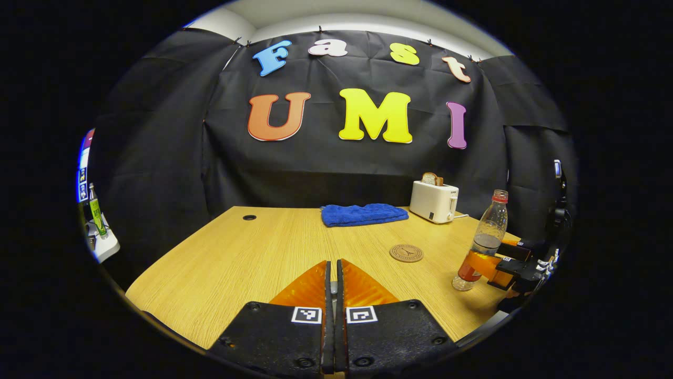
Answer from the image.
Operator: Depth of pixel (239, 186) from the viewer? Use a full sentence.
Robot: Pixel (239, 186) lies at roughly 28.0 inches from the camera.
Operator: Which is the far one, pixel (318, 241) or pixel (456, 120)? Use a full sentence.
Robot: From the camera's viewpoint, the farther of pixel (318, 241) and pixel (456, 120) is pixel (456, 120).
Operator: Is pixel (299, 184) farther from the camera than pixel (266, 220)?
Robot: Yes
